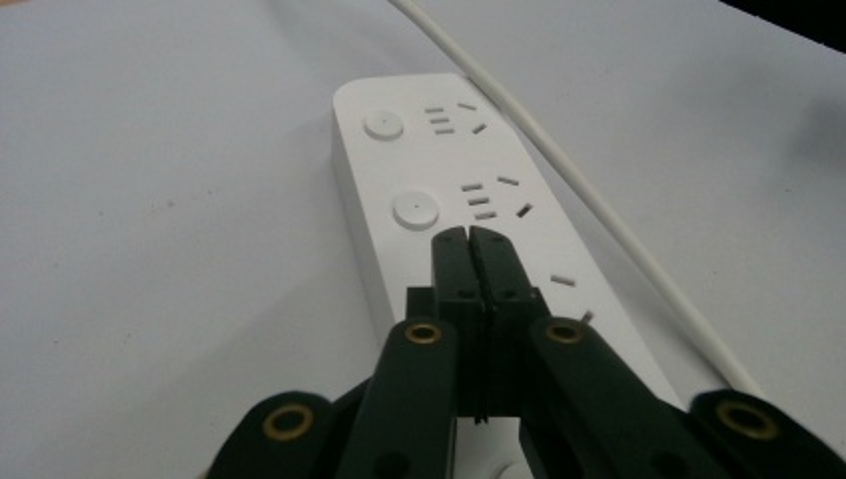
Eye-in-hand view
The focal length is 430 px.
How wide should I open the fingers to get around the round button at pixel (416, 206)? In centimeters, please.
1.4 cm
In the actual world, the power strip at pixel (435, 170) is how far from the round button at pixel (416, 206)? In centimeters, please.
2.0 cm
